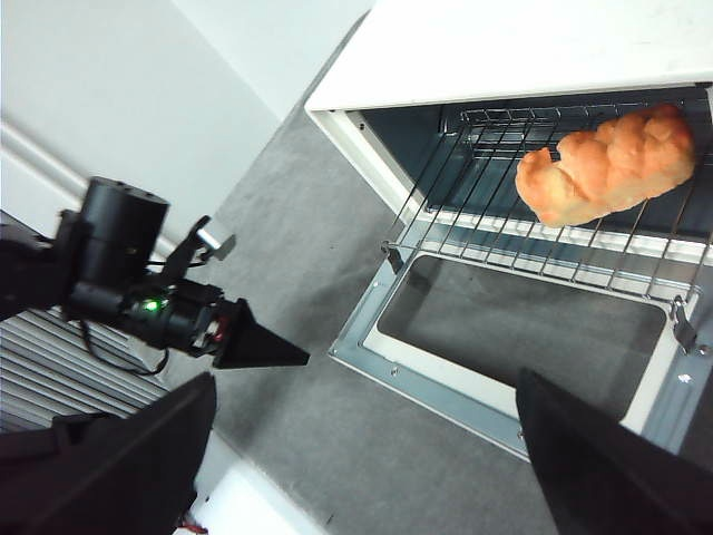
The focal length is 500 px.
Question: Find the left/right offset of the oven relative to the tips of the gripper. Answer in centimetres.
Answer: 9.3 right

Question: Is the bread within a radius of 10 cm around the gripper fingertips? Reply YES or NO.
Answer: NO

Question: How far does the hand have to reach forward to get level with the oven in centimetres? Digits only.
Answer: 19.8

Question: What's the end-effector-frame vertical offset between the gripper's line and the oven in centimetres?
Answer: 8.5 up

